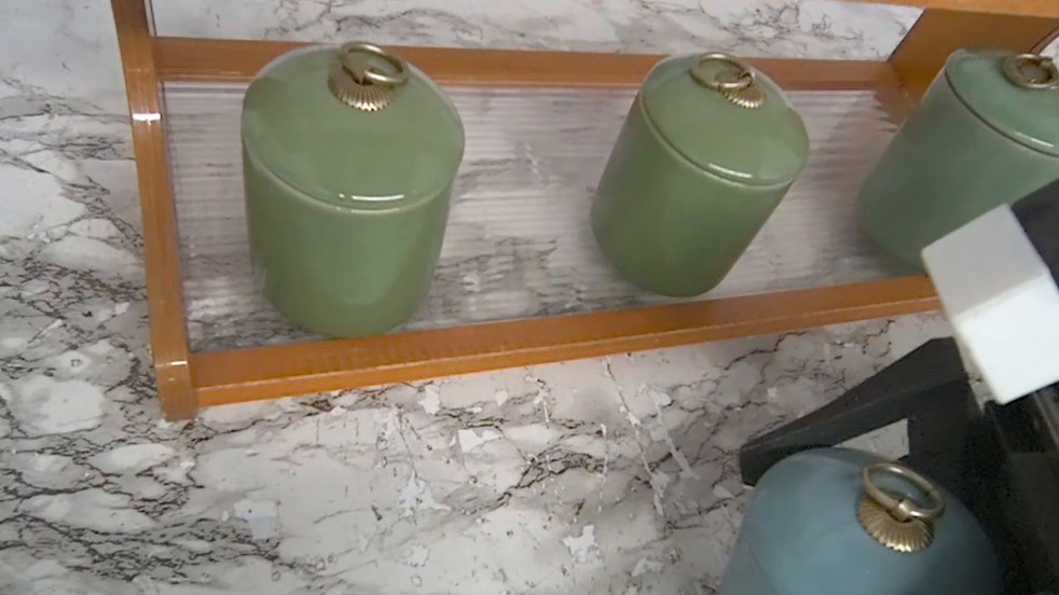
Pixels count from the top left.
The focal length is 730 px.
Would a 0.1 m slot accommodate the green jar at 352,130 widthwise?
yes
